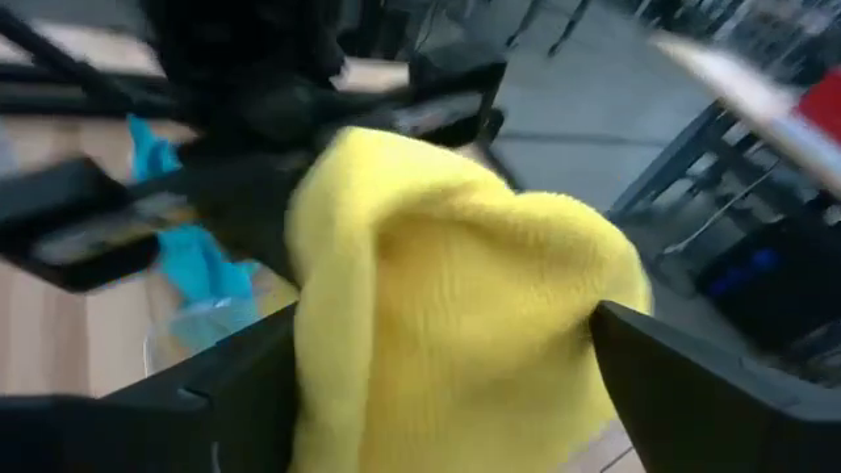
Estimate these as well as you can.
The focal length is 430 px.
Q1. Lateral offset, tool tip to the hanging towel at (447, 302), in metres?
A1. Close to 0.005m to the left.

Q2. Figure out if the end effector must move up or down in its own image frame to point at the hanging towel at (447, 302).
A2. Shift up, then it points at the hanging towel at (447, 302).

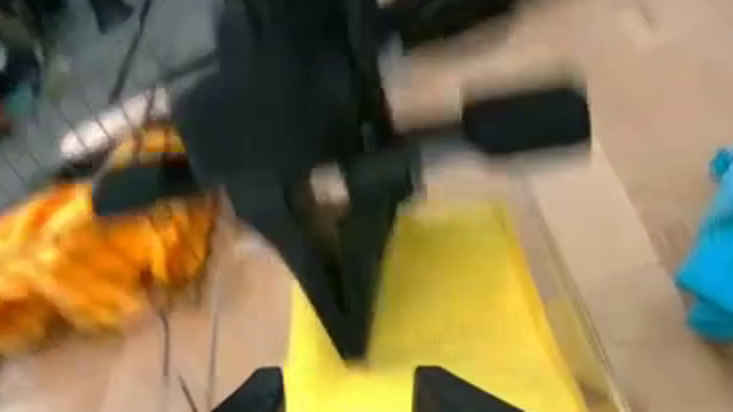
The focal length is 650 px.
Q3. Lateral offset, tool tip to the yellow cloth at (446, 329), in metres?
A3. Close to 0.056m to the right.

